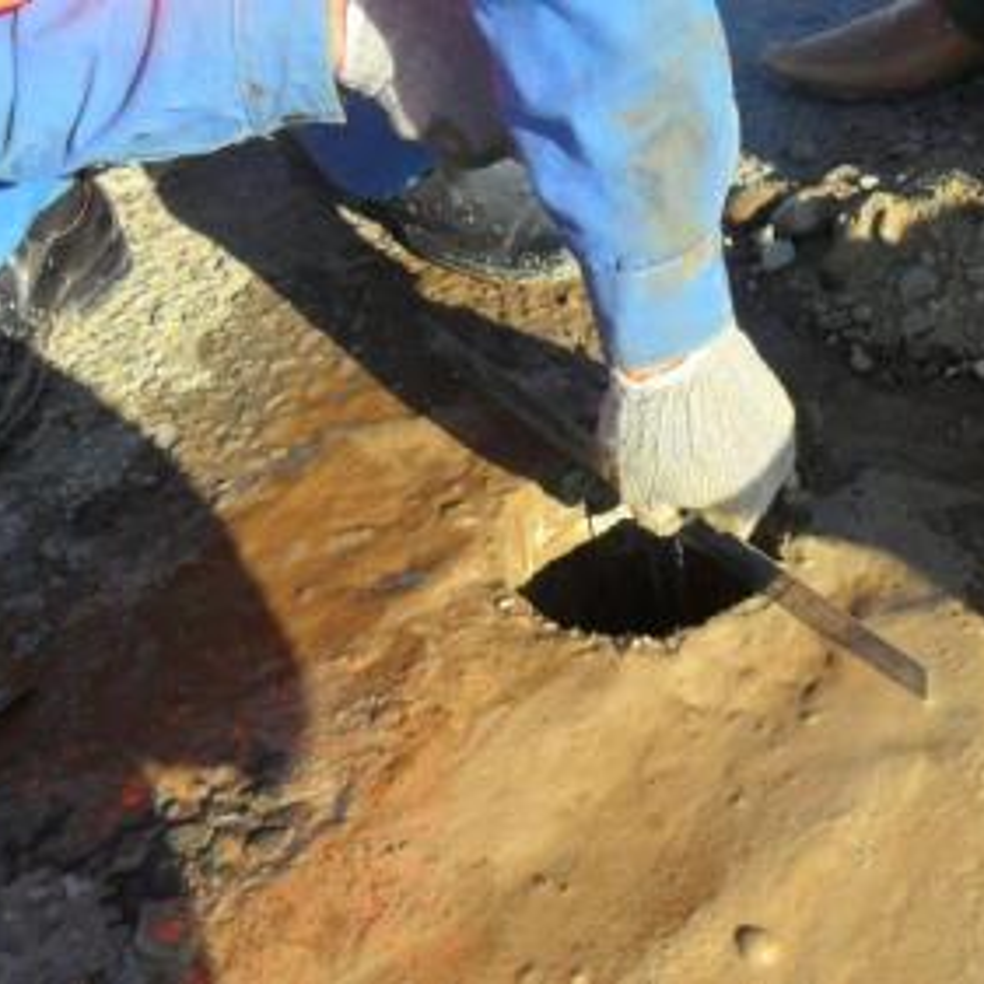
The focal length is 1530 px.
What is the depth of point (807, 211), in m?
2.521
